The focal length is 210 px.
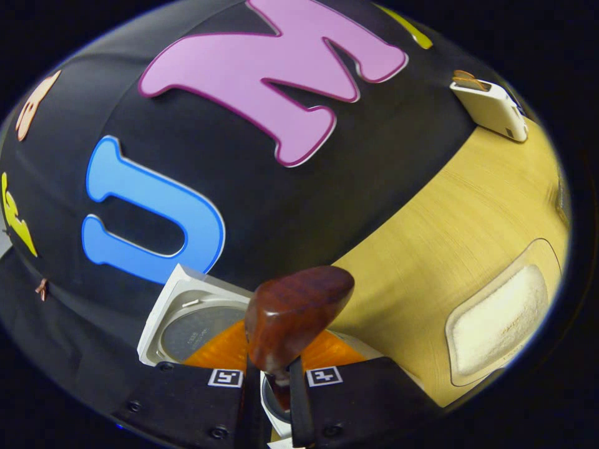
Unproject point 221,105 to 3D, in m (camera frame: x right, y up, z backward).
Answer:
(-0.092, 0.177, -0.200)

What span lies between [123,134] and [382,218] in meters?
0.561

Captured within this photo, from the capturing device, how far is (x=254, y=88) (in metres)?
0.195

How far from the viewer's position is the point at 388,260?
454 mm

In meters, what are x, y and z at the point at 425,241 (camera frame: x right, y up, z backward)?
(0.294, -0.041, -0.396)

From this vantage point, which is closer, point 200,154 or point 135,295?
point 200,154

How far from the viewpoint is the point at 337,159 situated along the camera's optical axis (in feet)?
1.021

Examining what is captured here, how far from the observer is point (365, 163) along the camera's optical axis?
335mm

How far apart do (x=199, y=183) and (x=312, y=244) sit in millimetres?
277

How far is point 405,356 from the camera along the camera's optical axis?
0.856 feet

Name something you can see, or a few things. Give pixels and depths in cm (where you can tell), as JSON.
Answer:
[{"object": "table", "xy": [438, 217]}, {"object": "spoon", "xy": [295, 312], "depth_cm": 6.2}]

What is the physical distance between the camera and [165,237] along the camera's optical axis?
299 mm

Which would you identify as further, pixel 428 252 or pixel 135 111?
pixel 428 252

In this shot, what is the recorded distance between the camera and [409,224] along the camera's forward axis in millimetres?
457

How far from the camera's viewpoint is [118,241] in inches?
10.08

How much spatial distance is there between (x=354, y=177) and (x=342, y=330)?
39.7cm

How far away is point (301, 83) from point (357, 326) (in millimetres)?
535

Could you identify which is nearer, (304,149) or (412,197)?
(304,149)
